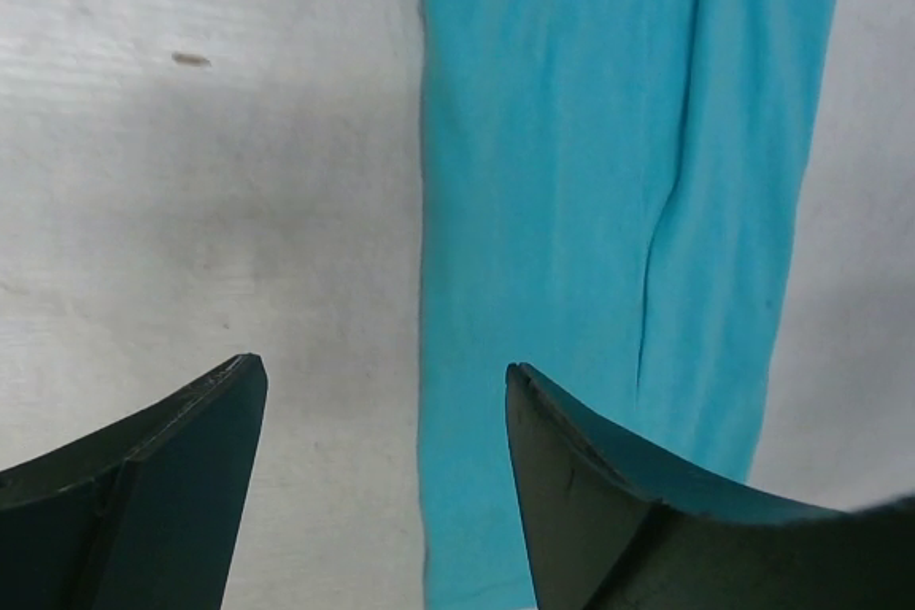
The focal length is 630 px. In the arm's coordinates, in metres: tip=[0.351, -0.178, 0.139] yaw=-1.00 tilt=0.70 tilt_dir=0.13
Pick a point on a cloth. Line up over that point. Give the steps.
Cloth: at (623, 64)
Going straight down, the gripper lands at: (297, 271)
Error right in the image ≈ 0.146 m
Error up in the image ≈ 0.087 m
Image right, in the arm's axes = (cos(yaw), sin(yaw)) = (cos(-1.00), sin(-1.00)) = (0.540, -0.841)
Image up, in the arm's axes = (-sin(yaw), cos(yaw)) = (0.841, 0.540)
Move = error right * image right + error up * image up = 0.146 * (0.540, -0.841) + 0.087 * (0.841, 0.540) = (0.152, -0.076) m
New position = tip + move = (0.351, -0.178) + (0.152, -0.076) = (0.503, -0.254) m
Length of the move = sqrt(0.152^2 + (-0.076)^2) = 0.170 m
Lined up to begin with (within 0.02 m)? 0.170 >= 0.02, so no
